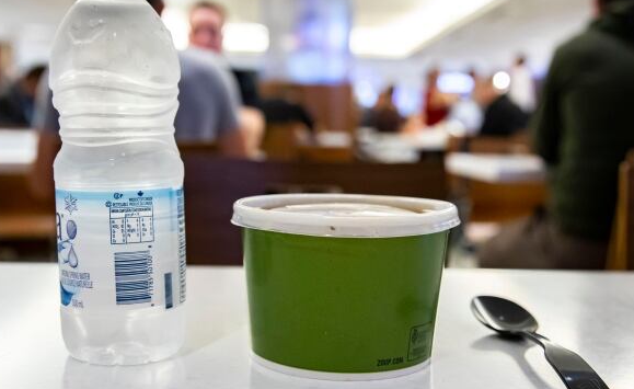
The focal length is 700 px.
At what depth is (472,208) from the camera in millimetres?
3369

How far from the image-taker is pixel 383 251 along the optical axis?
53 cm

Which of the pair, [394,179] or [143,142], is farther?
[394,179]

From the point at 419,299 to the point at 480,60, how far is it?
1971cm

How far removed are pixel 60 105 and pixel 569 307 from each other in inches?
22.4

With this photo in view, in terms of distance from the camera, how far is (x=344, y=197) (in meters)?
0.70

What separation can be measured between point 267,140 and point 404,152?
162 centimetres

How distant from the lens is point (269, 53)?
326 inches

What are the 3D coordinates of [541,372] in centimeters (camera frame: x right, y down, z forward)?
(18, 14, 57)

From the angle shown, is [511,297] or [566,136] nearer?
[511,297]

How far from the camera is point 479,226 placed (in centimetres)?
293

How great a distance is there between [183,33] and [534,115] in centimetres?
1396

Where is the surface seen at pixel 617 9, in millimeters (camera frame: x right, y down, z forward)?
(891, -550, 2091)

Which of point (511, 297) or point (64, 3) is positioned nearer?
point (511, 297)

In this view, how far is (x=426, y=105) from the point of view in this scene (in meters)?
9.77

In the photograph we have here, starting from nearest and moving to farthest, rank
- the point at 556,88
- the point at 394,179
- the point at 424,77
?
1. the point at 394,179
2. the point at 556,88
3. the point at 424,77

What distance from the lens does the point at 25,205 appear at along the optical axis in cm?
328

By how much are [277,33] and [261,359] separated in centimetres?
792

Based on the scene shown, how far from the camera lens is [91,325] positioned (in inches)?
23.0

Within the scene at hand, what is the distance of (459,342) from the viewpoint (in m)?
0.64

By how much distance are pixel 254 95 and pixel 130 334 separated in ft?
14.2

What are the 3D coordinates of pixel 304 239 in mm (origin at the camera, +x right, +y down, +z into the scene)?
(-9, 34, 530)

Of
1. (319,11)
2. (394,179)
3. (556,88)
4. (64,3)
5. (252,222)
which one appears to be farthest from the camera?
(64,3)
